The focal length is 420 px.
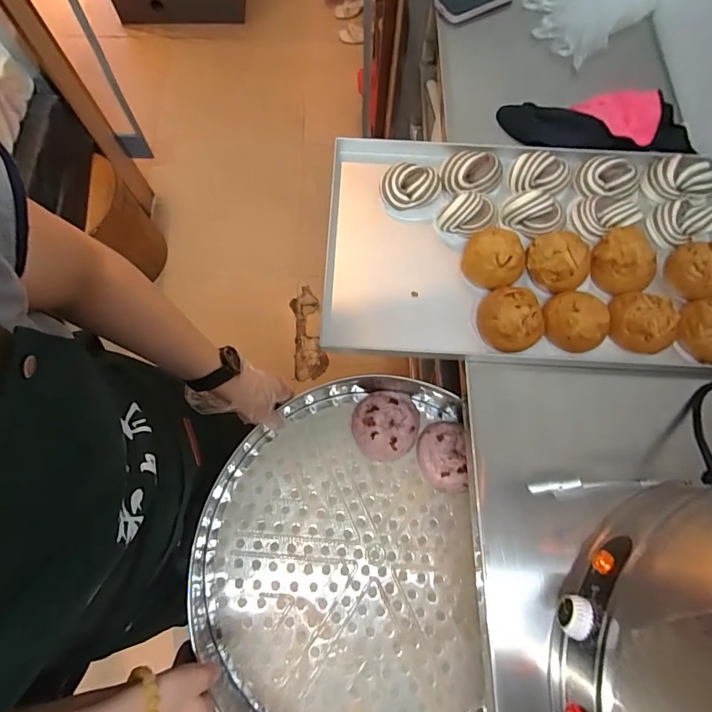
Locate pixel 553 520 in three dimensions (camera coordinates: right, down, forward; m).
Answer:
(0.362, 0.302, 0.776)

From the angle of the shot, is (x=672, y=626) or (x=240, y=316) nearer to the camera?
(x=672, y=626)

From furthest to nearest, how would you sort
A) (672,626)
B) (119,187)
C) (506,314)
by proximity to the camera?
1. (119,187)
2. (506,314)
3. (672,626)

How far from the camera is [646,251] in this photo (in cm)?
57.6

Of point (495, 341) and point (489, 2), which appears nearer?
point (495, 341)

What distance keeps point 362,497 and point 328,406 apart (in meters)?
0.159

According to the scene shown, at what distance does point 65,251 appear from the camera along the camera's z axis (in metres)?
0.361

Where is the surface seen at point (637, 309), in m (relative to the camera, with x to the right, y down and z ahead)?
(0.370, -0.061, 0.556)

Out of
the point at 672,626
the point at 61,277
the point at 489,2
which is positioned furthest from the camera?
the point at 489,2

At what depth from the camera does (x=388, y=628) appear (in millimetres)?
621

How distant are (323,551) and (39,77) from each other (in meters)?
1.360

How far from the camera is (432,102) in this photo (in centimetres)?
96.1

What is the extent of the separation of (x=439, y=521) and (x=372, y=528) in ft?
0.351

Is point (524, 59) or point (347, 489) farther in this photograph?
point (524, 59)

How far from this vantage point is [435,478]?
2.172ft

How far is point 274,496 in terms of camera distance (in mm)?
665

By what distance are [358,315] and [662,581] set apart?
0.473m

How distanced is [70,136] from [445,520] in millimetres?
1405

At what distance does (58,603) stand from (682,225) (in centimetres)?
82.7

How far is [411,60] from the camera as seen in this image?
3.534ft

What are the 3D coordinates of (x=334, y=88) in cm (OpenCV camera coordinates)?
(-9.6, -120.9, 191.0)

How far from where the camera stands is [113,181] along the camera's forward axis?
4.284ft

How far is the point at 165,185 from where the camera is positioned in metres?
1.784
